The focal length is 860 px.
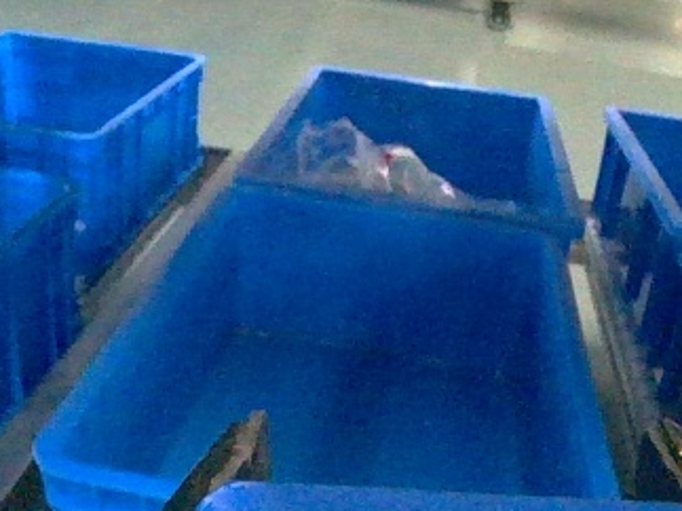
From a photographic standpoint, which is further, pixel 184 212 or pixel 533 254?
pixel 184 212

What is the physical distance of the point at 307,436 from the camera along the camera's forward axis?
29.22 inches

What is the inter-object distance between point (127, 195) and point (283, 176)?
28.4 cm

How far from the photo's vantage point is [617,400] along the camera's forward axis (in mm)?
885

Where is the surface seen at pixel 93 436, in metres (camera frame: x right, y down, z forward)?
(-0.146, 0.108, 0.513)

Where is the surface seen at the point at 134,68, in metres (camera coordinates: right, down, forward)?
(-0.304, -0.276, 1.279)

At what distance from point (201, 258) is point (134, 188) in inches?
14.40

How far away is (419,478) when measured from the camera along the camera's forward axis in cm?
70.4

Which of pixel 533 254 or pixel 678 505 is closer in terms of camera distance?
pixel 678 505

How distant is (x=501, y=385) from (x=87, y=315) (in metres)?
0.425

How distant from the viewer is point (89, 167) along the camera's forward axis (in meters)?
0.925

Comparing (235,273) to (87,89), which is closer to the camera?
(235,273)

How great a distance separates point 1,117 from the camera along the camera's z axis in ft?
4.198

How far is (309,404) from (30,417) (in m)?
0.236

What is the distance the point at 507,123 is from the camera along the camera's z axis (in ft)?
4.057

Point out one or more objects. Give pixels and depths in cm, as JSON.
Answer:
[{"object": "empty blue bin", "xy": [364, 355], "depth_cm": 85.0}]

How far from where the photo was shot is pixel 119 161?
3.282 ft

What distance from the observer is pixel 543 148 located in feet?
3.514
